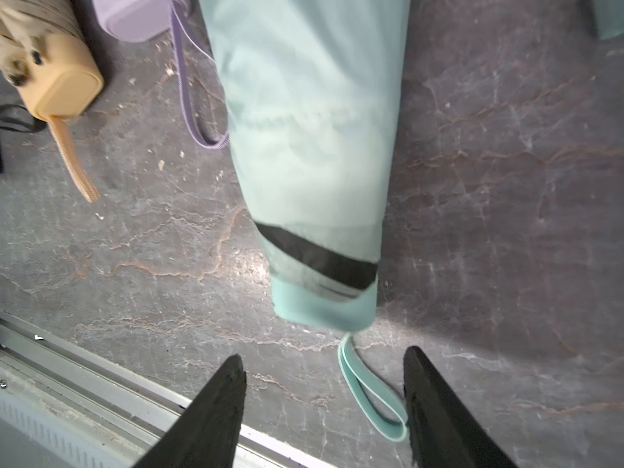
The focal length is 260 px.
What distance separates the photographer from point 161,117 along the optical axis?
17.3cm

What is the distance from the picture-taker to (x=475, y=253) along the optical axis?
4.82 inches

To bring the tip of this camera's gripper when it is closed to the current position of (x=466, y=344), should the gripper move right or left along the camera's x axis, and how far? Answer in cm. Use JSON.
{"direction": "right", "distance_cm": 7.4}

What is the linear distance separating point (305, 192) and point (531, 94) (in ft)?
0.338

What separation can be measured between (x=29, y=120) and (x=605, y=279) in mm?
387

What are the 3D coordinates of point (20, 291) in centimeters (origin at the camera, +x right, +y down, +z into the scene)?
(-28.1, 5.2, 26.2)

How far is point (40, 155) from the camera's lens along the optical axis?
221 millimetres

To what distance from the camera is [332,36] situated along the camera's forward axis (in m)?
0.086

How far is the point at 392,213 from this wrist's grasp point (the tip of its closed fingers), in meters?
0.078

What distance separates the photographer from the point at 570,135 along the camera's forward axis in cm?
10.4

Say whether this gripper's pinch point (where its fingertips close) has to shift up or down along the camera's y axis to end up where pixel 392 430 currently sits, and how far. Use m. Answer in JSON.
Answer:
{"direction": "down", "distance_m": 0.056}

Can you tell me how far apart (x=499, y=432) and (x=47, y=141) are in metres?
0.359

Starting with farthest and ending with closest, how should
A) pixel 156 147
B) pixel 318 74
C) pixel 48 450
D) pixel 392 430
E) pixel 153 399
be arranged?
pixel 48 450, pixel 153 399, pixel 156 147, pixel 392 430, pixel 318 74

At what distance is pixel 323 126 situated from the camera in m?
0.093

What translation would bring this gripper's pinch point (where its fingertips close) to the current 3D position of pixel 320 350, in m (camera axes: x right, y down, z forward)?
(0.002, 0.017, 0.062)

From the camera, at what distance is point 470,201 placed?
0.393 feet

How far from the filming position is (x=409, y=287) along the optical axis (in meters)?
0.135

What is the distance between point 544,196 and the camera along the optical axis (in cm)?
11.0

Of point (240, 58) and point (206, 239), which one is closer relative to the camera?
point (240, 58)

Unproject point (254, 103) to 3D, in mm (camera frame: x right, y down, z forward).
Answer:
(-21, -46, 98)

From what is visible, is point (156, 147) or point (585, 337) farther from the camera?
point (156, 147)

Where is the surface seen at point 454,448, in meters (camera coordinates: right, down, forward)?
(0.036, 0.051, 0.067)

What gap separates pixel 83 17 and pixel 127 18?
7.6 centimetres

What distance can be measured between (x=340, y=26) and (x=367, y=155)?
4.0 centimetres

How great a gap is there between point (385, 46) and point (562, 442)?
0.182m

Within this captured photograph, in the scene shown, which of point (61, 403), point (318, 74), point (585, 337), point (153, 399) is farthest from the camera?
point (61, 403)
